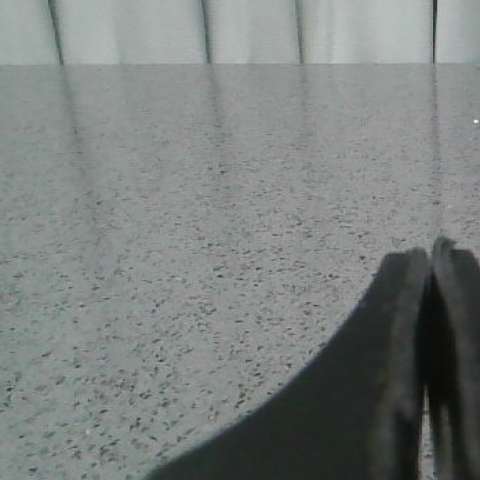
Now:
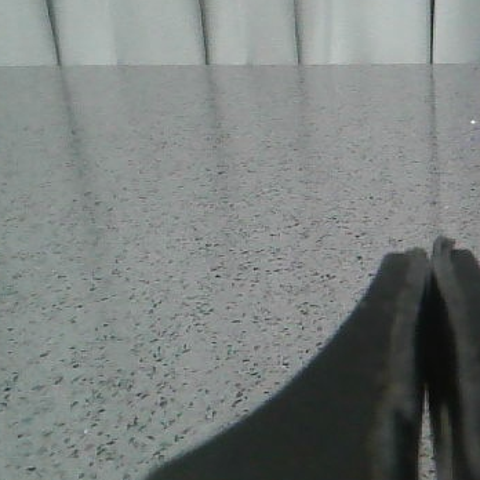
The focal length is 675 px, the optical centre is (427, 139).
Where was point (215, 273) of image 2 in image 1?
[218, 273]
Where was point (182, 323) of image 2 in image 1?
[185, 323]
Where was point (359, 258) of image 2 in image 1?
[362, 258]
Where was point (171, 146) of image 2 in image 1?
[173, 146]
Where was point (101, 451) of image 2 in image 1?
[103, 452]
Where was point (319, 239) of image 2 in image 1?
[321, 238]
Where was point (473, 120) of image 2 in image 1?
[476, 119]
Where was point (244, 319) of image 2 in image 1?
[247, 319]
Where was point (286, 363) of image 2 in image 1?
[289, 363]
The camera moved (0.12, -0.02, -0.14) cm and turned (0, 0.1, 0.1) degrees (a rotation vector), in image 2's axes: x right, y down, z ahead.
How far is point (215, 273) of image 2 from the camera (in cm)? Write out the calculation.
Same point in image 1: (218, 273)
Lens distortion: small
With the camera's turn undone = (218, 273) rotated by (0, -0.1, -0.1) degrees = (217, 273)
Disparity in x = 217 − 215 = 2 px, too small to triangulate
Depth ≈ 32.4 cm
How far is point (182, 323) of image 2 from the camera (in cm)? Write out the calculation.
Same point in image 1: (185, 323)
Lens distortion: small
With the camera's turn undone = (185, 323) rotated by (0, -0.1, -0.1) degrees = (184, 324)
Disparity in x = 184 − 182 = 2 px, too small to triangulate
Depth ≈ 28.6 cm
